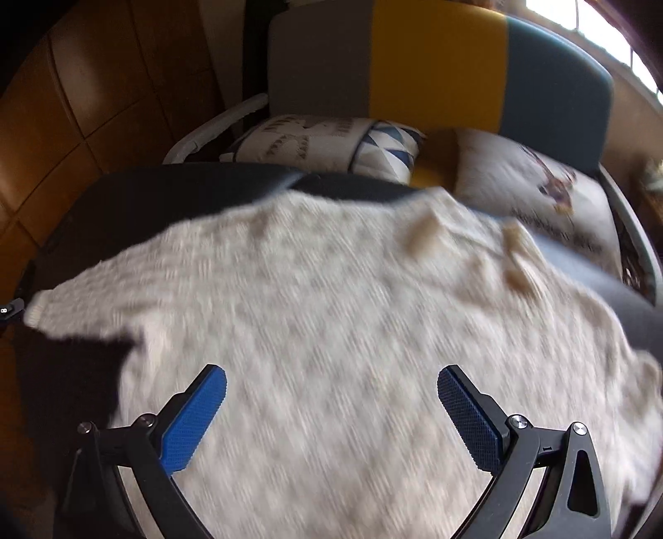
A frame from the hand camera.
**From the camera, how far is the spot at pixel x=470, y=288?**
7.4 in

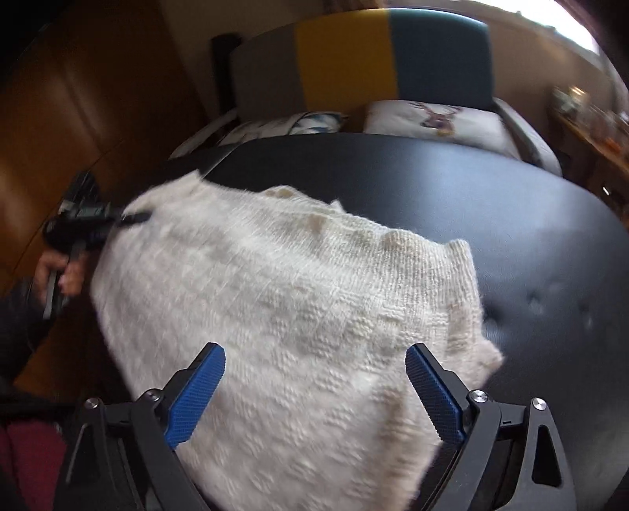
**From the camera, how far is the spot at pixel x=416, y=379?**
3.9 in

